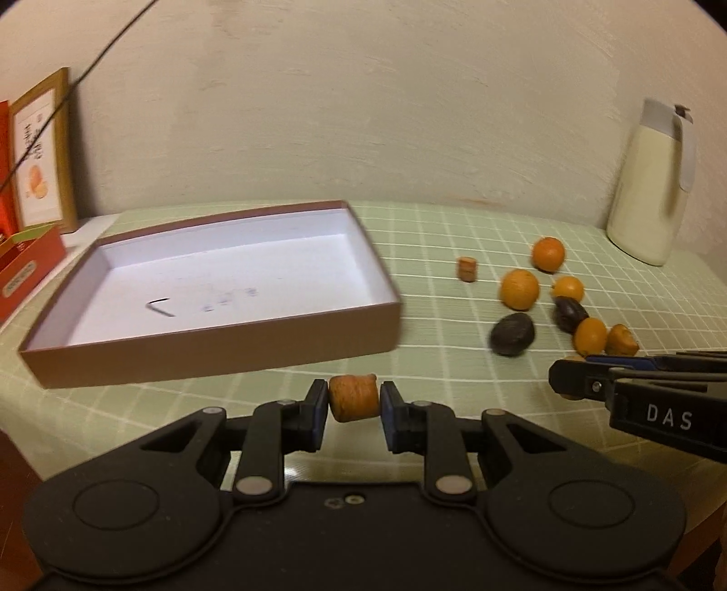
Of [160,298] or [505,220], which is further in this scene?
[505,220]

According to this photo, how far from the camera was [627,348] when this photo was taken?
0.226 metres

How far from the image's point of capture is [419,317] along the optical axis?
29.1 centimetres

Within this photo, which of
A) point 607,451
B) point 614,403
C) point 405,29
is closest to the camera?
point 614,403

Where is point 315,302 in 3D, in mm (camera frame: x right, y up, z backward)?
(-38, 5, -302)

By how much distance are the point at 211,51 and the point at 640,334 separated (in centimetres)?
70.1

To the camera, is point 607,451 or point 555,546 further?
point 607,451

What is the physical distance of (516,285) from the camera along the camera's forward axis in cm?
28.5

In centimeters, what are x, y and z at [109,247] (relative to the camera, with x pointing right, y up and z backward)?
(-31.6, 7.8, -34.3)

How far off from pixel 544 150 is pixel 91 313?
67.6 cm

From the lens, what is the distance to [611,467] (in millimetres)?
54

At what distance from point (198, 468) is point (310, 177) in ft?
1.697

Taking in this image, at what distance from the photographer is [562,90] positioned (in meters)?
0.382

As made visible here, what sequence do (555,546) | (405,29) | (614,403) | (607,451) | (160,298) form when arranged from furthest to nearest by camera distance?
1. (405,29)
2. (160,298)
3. (607,451)
4. (614,403)
5. (555,546)

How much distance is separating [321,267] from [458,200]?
300 mm

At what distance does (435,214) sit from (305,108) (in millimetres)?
258

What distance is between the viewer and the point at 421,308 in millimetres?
301

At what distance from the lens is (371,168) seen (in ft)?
1.651

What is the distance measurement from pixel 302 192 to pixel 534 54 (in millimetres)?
450

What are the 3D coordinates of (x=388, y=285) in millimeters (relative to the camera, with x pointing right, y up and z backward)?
(24, 17, -257)

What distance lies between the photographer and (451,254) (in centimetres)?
38.3

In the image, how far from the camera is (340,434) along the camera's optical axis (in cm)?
19.7

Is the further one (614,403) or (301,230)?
(301,230)
